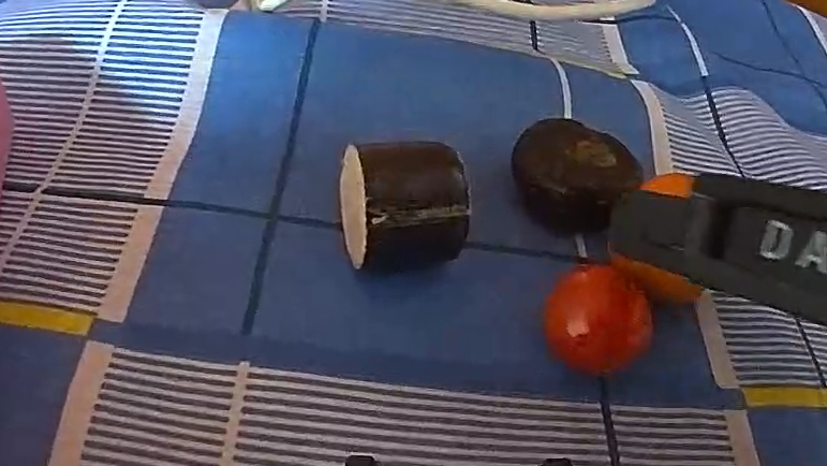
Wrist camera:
<question>Ignore everything else; how wide is the red tomato located at 594,312 in inches? Answer in JSON.</question>
<answer>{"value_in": 1.1}</answer>
<question>The red tomato located at 594,312 — depth in inches? Answer in JSON.</question>
<answer>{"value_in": 6.3}</answer>
